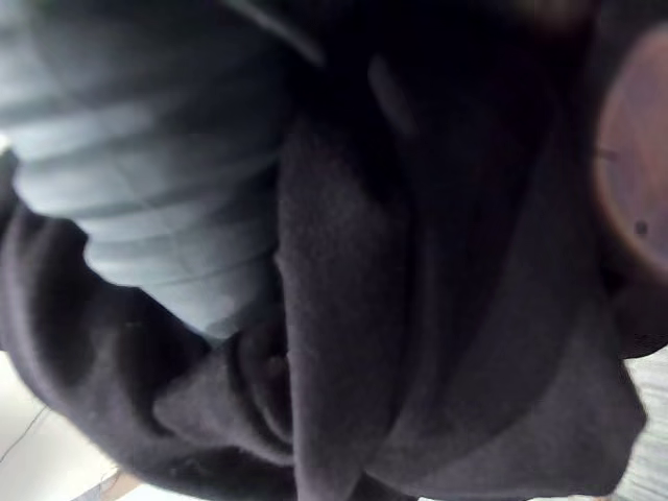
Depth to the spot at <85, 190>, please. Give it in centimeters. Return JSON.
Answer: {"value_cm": 5.4}
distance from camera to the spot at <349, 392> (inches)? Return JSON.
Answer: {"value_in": 2.2}
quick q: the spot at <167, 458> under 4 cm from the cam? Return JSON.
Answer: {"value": false}
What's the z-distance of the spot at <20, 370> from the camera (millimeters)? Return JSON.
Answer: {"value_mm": 72}
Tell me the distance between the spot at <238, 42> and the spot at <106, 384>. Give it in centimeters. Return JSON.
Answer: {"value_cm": 7.2}
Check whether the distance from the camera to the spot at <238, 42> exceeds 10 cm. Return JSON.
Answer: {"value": false}
